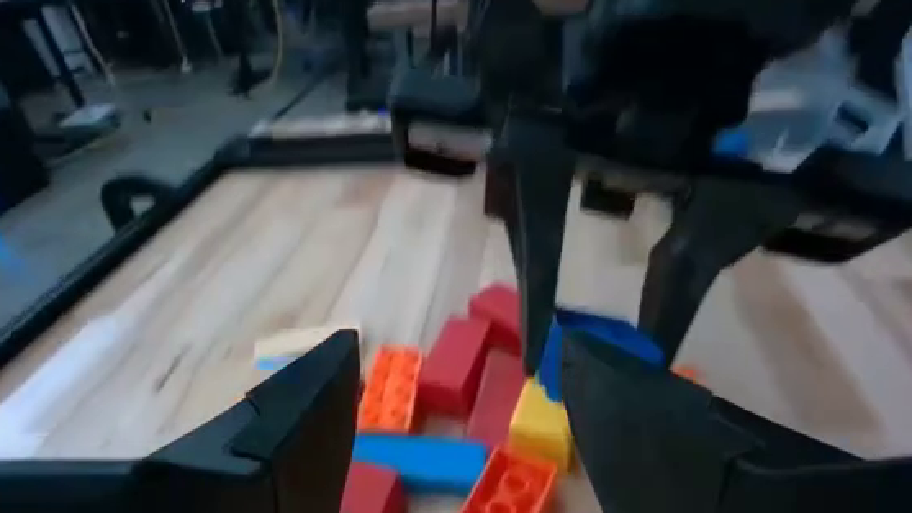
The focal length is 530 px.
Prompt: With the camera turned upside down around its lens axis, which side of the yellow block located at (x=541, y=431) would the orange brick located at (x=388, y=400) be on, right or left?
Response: right

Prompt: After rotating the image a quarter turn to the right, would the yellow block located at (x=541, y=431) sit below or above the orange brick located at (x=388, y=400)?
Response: below

